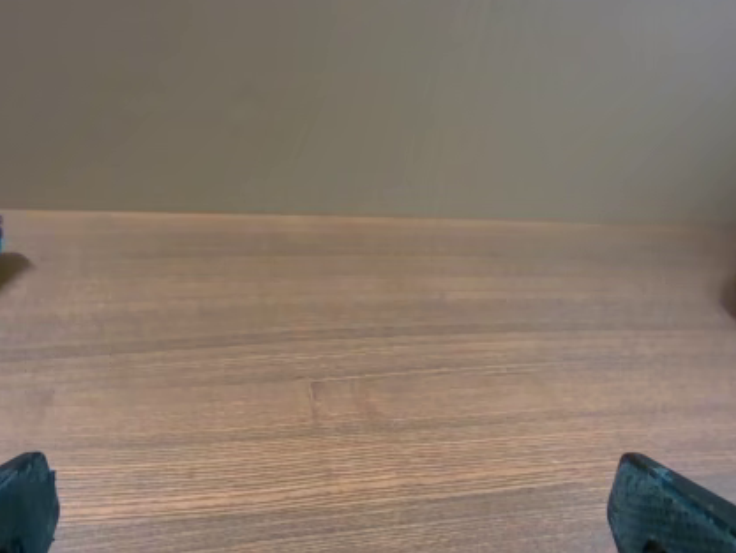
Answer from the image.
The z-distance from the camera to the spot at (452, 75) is 0.593 metres.
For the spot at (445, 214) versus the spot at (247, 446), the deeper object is the spot at (445, 214).
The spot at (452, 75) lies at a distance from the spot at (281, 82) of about 0.176 metres.
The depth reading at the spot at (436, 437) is 0.360 metres.
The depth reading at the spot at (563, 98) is 0.635 metres.
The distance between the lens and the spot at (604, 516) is 0.324 metres.
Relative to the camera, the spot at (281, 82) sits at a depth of 0.556 metres.
